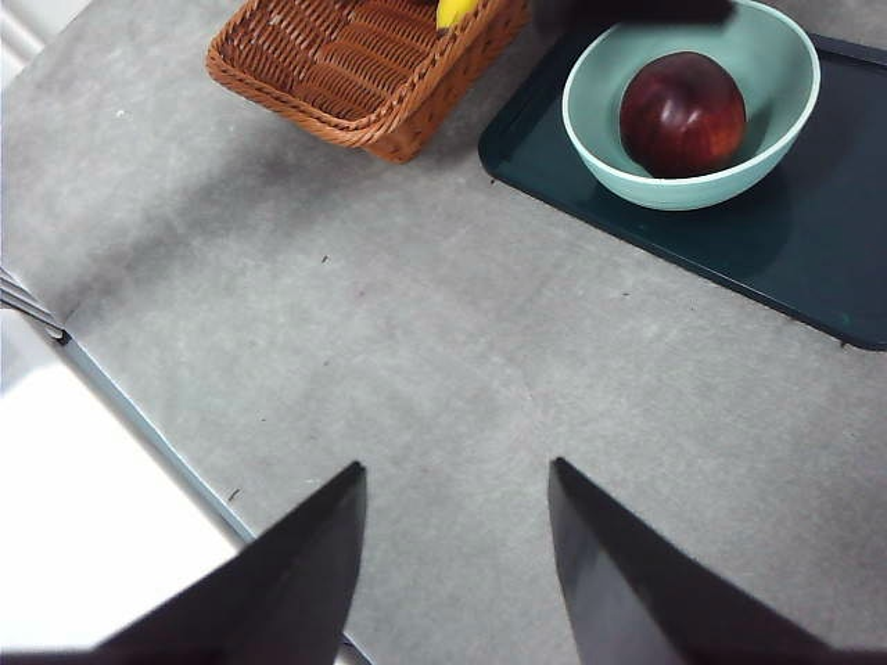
Prompt: If the dark tray at (798, 243) swapped spots with whatever lies at the centre of the frame, would the dark tray at (798, 243) head left or right?
Response: left

Prompt: Bucketing x into two bins where bin 0 is the left half, which does the part of the dark tray at (798, 243) fall in, column 0 or column 1?
Response: column 1

